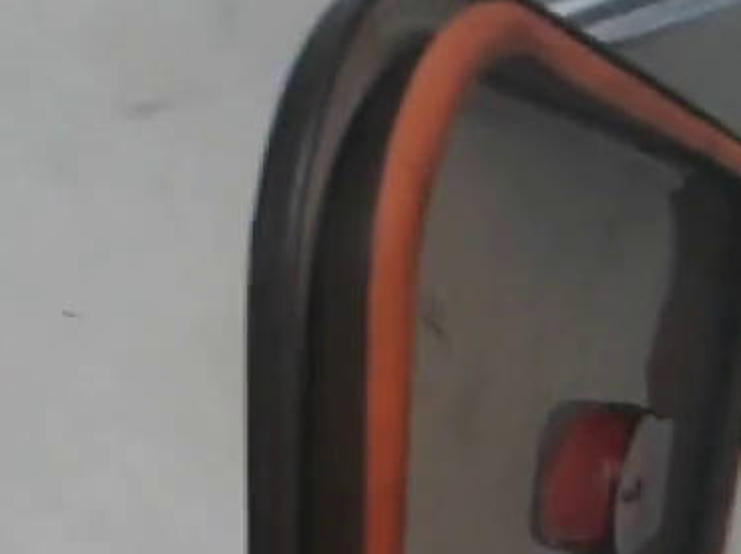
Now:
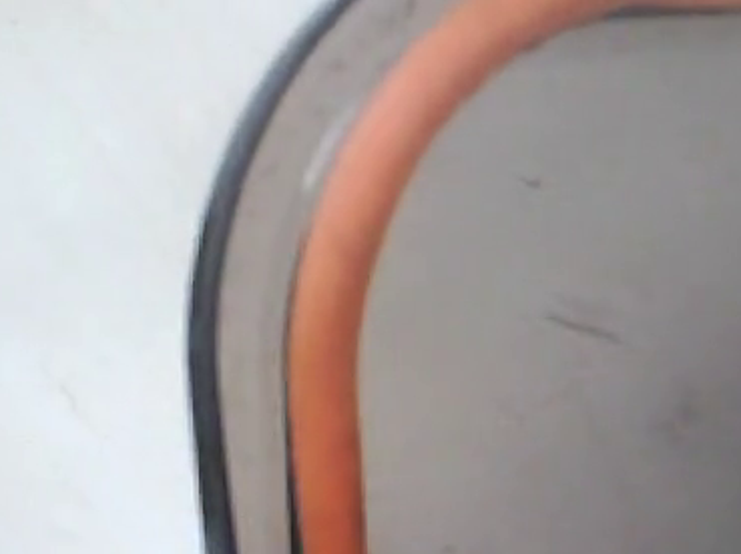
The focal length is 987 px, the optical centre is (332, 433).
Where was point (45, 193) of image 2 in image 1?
out of view
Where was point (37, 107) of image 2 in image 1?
out of view
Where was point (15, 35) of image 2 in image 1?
out of view
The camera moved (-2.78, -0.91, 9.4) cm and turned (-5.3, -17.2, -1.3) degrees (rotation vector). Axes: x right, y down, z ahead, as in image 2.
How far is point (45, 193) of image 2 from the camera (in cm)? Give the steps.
Same point in image 1: out of view, so can't triangulate
Estimated depth ≈ 22.1 cm
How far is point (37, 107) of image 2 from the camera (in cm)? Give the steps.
Same point in image 1: out of view, so can't triangulate
Estimated depth ≈ 21.7 cm
